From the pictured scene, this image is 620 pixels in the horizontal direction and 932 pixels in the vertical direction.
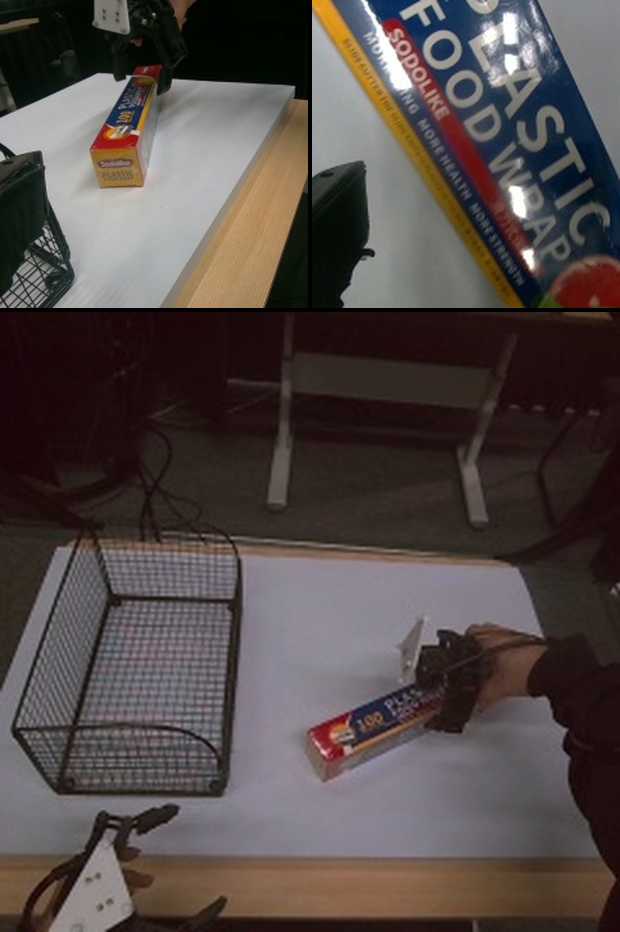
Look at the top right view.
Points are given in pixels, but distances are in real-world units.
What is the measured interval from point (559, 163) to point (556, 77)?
0.081ft

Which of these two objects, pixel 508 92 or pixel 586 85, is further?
pixel 586 85

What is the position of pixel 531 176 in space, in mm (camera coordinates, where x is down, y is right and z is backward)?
(7, 19, -106)

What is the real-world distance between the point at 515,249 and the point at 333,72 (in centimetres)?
9.5

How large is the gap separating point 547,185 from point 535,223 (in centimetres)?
1.2

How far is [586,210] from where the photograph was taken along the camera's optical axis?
0.11m

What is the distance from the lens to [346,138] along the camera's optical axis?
0.15 metres

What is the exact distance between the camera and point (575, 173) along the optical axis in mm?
109

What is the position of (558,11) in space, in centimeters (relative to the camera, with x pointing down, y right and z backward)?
(-5.8, 3.8, -15.1)

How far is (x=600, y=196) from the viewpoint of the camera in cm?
11.2

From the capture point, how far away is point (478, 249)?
0.11 meters

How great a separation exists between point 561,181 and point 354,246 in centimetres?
6.0

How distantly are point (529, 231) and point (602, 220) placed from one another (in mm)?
24

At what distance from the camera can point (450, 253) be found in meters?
0.17

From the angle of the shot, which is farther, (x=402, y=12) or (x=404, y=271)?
(x=404, y=271)

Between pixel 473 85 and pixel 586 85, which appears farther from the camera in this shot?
pixel 586 85

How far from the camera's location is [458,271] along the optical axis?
168 millimetres

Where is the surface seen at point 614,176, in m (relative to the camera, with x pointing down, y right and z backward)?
(0.007, 0.046, -0.112)

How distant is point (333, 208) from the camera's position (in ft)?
0.25

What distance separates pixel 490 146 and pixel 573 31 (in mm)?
80

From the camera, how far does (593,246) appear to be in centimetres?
11.4
